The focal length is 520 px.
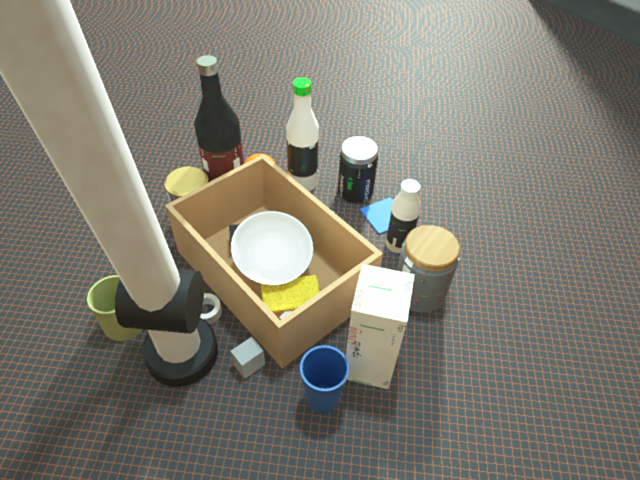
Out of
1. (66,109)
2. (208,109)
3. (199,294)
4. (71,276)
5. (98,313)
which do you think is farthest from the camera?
(71,276)

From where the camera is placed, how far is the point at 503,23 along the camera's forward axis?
4.951 ft

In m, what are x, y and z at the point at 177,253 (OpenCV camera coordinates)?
(-0.256, 0.024, 0.932)

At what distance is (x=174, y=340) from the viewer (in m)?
0.709

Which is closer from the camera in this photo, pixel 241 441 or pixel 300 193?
pixel 241 441

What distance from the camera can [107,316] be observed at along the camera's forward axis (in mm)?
761

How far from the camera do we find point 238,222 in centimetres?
98.0

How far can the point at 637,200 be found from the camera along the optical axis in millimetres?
1044

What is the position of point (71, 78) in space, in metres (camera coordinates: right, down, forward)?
(-0.180, -0.117, 0.376)

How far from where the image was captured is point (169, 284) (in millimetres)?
624

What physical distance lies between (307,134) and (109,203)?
0.512 m

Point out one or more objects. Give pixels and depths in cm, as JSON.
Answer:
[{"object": "cup", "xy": [324, 375], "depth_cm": 75.4}, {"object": "block", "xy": [248, 357], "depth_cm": 75.4}]

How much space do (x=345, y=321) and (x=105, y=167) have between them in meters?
0.500

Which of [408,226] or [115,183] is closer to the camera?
[115,183]

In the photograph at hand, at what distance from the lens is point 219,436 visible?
0.723 meters

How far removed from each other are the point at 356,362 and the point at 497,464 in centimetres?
23.3

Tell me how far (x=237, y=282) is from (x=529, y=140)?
0.774 m

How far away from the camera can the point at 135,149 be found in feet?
3.656
